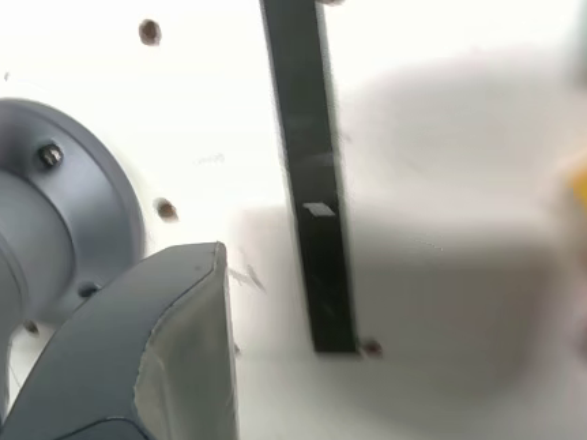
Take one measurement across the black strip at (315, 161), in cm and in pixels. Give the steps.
Physical size ~ 1.9 cm
Endpoints: (286, 166), (337, 158)
Size in the image = sqrt((337 - 286)**2 + (166 - 158)**2) = 52 px
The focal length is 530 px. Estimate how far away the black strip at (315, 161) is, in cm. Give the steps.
Depth = focal length * physical size / size in the image = 530 * 1.9 / 52 = 19.4 cm
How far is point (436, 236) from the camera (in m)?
0.193
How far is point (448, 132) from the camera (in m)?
0.174
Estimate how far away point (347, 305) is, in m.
0.219
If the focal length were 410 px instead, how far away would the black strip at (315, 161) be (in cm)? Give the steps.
Depth = focal length * physical size / size in the image = 410 * 1.9 / 52 = 15.0 cm
